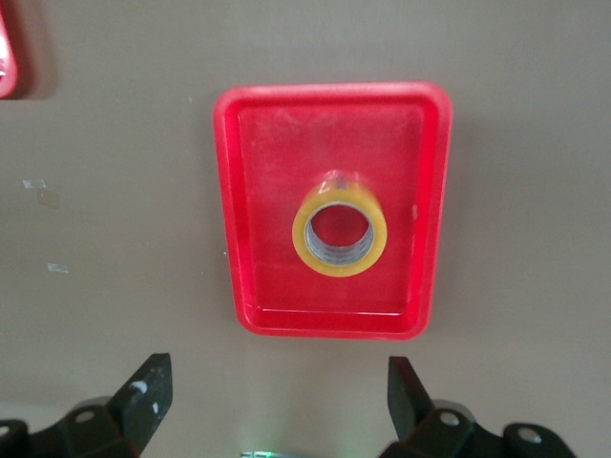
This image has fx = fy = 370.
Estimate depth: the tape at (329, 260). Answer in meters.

I'd say 0.464 meters.

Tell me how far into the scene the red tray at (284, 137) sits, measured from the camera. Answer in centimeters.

45.1 centimeters from the camera.

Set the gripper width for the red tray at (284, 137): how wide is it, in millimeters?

267 millimeters wide.

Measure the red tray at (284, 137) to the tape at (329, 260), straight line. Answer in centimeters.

It's about 16.0 centimeters.

